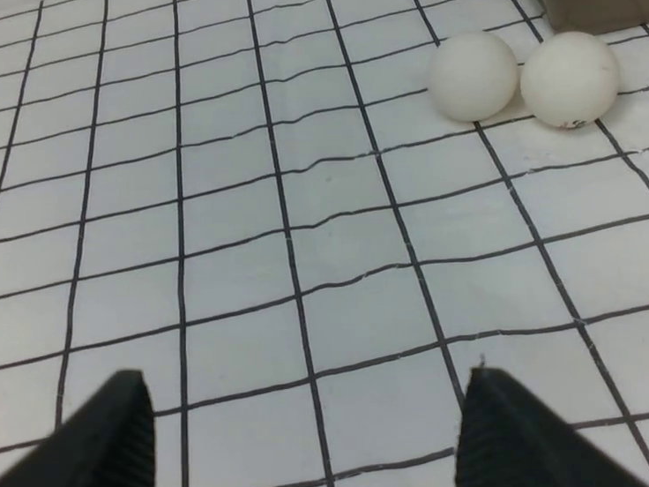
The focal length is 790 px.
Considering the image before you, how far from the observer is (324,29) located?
46.2cm

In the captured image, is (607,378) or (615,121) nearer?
(607,378)

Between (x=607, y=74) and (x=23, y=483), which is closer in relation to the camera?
(x=23, y=483)

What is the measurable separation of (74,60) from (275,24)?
128mm

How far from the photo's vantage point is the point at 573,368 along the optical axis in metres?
0.27

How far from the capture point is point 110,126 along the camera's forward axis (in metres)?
0.43

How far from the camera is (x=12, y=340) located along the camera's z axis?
1.077ft

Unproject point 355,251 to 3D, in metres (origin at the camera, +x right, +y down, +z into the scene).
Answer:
(0.013, 0.003, 0.328)

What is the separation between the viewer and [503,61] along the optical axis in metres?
0.36

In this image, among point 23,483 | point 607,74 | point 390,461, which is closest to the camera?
point 23,483

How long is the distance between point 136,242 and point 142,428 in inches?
10.22

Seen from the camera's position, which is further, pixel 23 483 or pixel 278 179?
pixel 278 179

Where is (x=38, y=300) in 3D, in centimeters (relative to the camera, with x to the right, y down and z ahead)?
(-12.5, 2.5, 34.3)

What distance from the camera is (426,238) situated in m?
0.33

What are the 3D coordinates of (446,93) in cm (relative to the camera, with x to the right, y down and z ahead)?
(5.6, -6.8, 36.5)

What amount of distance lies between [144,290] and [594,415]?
182 millimetres

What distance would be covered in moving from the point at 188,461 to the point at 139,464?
174 mm

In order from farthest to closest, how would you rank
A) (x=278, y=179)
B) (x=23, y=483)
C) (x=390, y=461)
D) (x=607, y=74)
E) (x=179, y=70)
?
(x=179, y=70), (x=278, y=179), (x=607, y=74), (x=390, y=461), (x=23, y=483)

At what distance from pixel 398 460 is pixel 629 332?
0.302 ft

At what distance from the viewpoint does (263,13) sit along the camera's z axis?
486mm

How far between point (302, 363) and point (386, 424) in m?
0.04

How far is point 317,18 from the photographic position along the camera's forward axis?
18.56 inches

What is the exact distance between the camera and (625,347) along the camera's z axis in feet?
0.91
